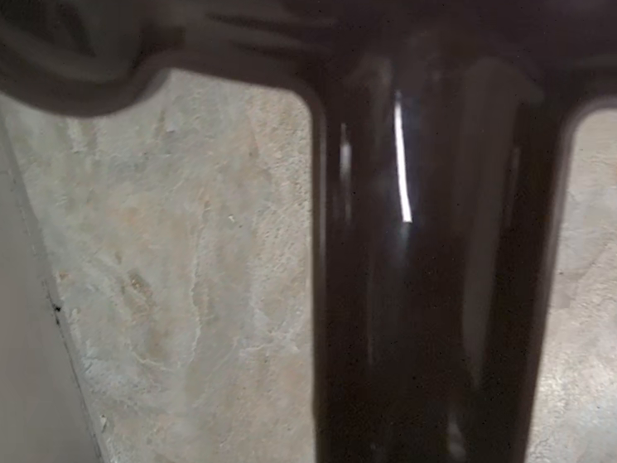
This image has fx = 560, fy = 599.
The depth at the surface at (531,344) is 0.07 meters.
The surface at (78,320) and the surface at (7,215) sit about 0.13 meters from each other.
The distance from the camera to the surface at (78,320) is 0.48 meters.
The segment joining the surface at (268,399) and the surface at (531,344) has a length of 0.38 meters.
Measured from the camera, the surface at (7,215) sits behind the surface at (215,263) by 0.11 meters.
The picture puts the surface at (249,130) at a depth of 0.40 meters.
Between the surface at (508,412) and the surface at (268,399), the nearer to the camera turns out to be the surface at (508,412).
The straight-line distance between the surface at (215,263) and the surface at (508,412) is 0.37 meters.
